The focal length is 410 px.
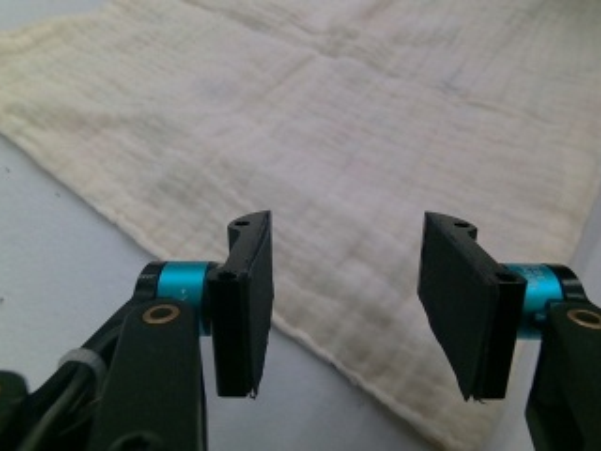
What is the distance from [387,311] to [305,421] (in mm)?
42

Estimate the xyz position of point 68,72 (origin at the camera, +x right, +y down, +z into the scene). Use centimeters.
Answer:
(-12.1, -8.0, 21.1)

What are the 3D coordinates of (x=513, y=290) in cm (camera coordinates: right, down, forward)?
(3.6, 1.1, 6.7)

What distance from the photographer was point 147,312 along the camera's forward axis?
0.070 meters

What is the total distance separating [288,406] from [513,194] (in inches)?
4.54

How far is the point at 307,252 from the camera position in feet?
0.469

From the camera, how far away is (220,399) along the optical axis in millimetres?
115

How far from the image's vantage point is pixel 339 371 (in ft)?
0.389

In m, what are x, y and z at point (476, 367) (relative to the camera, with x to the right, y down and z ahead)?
(0.031, 0.025, 0.071)

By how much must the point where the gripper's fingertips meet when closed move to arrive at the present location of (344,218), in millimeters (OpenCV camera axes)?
(4, -9, 39)

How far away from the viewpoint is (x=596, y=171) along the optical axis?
16.3 centimetres

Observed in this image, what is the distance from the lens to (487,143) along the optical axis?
0.174m

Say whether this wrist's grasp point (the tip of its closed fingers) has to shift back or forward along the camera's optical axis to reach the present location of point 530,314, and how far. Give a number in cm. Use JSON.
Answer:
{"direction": "back", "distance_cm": 3.9}

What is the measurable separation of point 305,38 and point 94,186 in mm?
138

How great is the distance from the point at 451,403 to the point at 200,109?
0.158m

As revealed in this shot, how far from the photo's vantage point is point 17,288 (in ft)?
0.453

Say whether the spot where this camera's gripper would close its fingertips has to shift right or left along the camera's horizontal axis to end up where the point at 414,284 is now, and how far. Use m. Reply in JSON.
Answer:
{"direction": "right", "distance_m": 0.025}

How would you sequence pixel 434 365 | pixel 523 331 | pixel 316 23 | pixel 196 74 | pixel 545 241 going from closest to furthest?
pixel 523 331
pixel 434 365
pixel 545 241
pixel 196 74
pixel 316 23

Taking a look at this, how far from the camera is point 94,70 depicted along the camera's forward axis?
212 millimetres

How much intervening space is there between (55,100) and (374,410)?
0.198 meters

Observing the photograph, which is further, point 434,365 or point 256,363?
point 434,365

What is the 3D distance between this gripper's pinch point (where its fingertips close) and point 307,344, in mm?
33

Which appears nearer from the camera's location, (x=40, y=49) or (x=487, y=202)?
(x=487, y=202)

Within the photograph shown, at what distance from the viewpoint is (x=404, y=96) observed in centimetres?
19.4

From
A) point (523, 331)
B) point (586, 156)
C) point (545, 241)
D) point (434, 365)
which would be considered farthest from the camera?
point (586, 156)

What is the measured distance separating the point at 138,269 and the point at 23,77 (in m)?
0.143
